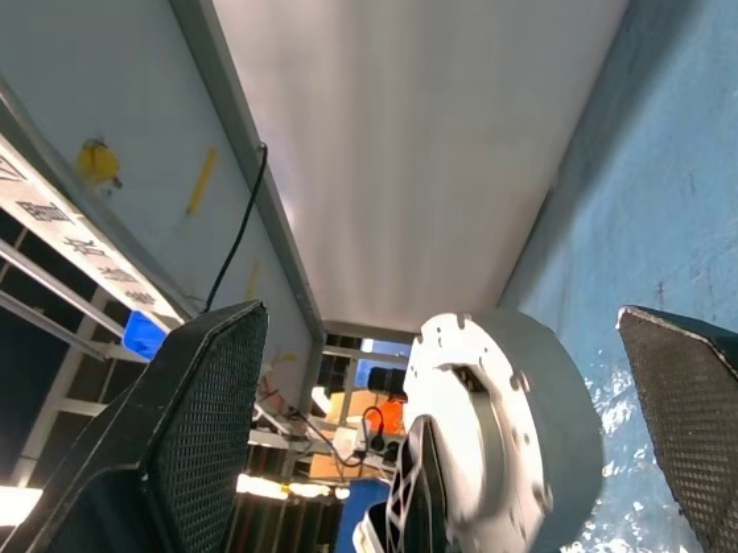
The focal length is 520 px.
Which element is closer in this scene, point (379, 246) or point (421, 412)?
point (421, 412)

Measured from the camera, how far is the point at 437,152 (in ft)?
2.330

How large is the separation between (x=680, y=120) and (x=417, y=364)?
0.293 meters

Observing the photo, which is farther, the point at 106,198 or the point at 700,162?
the point at 106,198

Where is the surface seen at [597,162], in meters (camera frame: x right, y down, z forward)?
(0.234, -0.116, 0.526)

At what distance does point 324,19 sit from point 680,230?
1.347 ft

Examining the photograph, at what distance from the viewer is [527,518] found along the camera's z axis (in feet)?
0.406

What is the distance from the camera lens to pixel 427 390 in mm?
169

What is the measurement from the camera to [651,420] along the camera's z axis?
0.093 m

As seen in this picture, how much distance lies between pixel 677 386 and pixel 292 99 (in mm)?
632

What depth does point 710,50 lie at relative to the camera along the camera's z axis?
322mm

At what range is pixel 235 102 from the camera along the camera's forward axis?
1.863 ft

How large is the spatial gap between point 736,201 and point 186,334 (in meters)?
0.295

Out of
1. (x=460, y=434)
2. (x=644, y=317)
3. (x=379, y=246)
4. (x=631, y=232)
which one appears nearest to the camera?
(x=644, y=317)

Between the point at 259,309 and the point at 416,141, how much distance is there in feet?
2.072

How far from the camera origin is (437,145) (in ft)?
2.296

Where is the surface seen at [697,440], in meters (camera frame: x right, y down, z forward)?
(0.049, 0.024, 0.077)

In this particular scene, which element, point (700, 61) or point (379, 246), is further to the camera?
point (379, 246)

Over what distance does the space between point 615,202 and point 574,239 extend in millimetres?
122

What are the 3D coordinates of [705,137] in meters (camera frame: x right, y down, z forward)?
(0.206, -0.085, 0.311)

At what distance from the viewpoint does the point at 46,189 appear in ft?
1.031

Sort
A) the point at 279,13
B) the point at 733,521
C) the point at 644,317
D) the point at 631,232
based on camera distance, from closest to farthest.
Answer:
the point at 733,521 < the point at 644,317 < the point at 631,232 < the point at 279,13

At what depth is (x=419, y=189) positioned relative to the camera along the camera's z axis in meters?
0.779
